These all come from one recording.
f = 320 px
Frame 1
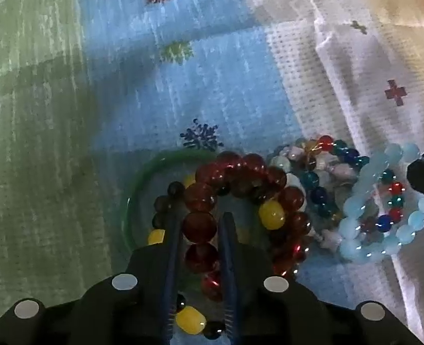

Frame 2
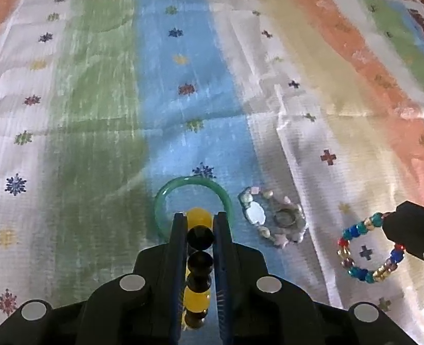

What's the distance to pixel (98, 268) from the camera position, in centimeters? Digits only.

24.2

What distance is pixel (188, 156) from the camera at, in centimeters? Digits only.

31.8

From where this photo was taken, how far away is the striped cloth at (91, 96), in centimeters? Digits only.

33.9

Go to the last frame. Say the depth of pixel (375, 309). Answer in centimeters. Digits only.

6.8

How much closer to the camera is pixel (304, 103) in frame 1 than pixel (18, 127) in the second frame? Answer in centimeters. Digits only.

11.6

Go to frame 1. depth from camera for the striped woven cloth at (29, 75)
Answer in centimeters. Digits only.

17.1

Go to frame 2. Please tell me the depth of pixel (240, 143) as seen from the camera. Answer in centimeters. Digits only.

33.3

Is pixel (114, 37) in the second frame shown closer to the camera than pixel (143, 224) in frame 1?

No

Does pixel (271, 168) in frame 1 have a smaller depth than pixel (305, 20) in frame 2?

Yes

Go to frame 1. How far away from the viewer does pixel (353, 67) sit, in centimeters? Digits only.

19.2

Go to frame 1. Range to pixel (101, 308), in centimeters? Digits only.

7.0

